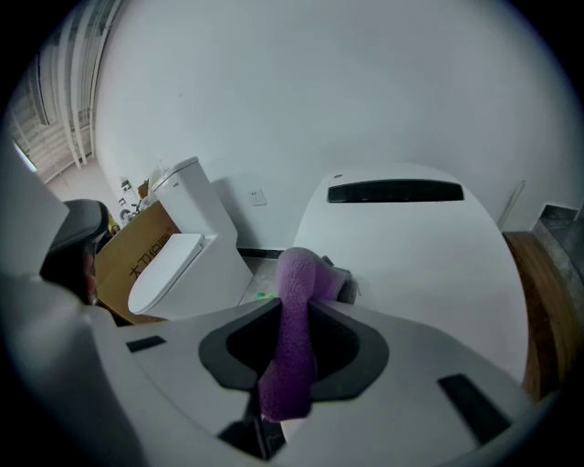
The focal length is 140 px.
Question: How far is the cloth at (x=295, y=343) from where the picture was taken?
[A] 0.085 m
[B] 0.568 m
[C] 0.160 m
[D] 0.302 m
Answer: A

Question: Find the depth of point (x=287, y=211).
[A] 0.285 m
[B] 0.627 m
[C] 1.378 m
Answer: B

Question: I want to know how far point (x=293, y=308) is from the camera.
[A] 0.096 m
[B] 0.055 m
Answer: A

Question: Can you measure the cloth at (x=295, y=343) to point (x=335, y=179)?
[A] 0.551 m
[B] 0.332 m
[C] 0.913 m
Answer: B

Question: Estimate depth: point (x=406, y=316).
[A] 0.117 m
[B] 0.054 m
Answer: A

Question: please estimate depth for point (x=380, y=172)
[A] 0.281 m
[B] 0.141 m
Answer: A

Question: I'm trying to figure out how much farther back point (x=335, y=179) is than point (x=285, y=278). Any idea?
[A] 0.212 m
[B] 0.430 m
Answer: A

